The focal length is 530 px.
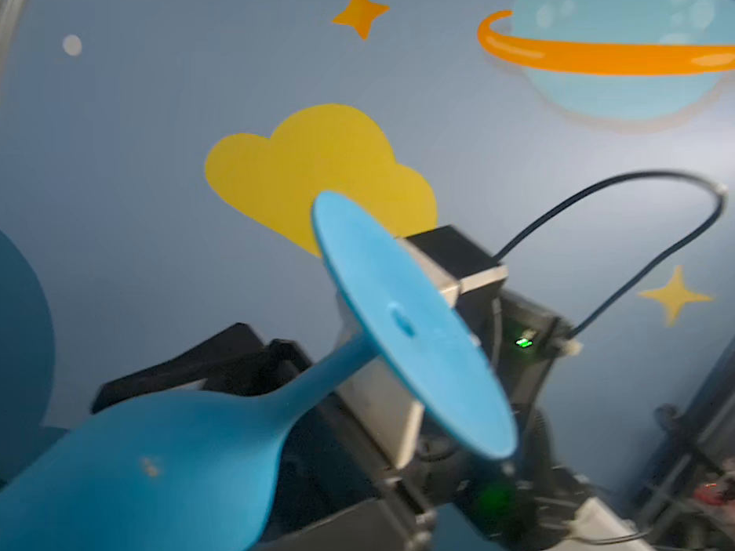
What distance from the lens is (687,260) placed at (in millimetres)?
757

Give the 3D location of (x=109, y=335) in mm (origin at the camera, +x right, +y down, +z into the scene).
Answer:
(-369, 83, 695)

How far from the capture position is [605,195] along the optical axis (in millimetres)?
737

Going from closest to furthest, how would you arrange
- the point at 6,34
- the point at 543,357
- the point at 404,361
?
the point at 404,361, the point at 543,357, the point at 6,34

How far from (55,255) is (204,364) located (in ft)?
1.973

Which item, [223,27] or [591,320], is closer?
[223,27]

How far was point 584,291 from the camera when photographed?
75.0cm

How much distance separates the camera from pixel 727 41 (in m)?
0.729

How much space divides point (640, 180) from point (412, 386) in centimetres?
70.5

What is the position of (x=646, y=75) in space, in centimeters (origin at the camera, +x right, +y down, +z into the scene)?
(29.3, -20.7, 72.4)

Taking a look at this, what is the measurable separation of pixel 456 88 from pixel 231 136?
278 mm

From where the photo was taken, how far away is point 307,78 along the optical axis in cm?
68.0

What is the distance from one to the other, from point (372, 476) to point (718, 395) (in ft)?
2.250

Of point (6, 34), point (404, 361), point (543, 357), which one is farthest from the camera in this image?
point (6, 34)

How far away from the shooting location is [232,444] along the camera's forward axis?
14.4 centimetres

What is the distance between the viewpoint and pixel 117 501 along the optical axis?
0.132 meters

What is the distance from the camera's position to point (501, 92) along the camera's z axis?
709 mm

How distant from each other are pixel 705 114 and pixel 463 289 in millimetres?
660

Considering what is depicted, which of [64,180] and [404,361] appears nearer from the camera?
[404,361]

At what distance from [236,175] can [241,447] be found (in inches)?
22.93

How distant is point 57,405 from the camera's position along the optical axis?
0.701m

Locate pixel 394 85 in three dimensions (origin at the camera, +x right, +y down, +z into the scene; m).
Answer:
(0.024, -0.214, 0.693)

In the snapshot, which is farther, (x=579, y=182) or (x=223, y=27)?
(x=579, y=182)
